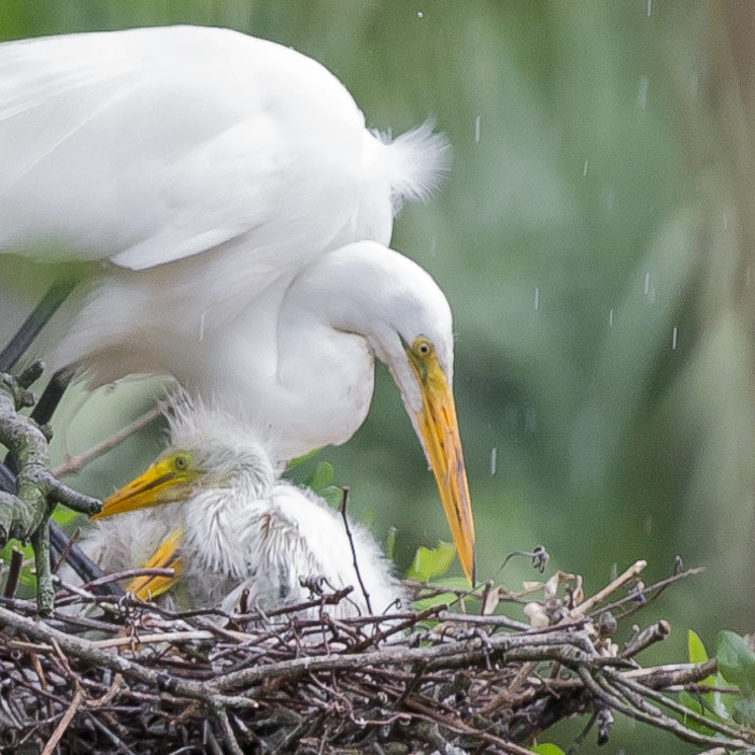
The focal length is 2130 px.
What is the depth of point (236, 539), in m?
1.106
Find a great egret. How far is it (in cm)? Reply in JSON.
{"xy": [239, 527], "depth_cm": 110.8}
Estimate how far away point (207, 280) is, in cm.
128.2
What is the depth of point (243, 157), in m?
1.246
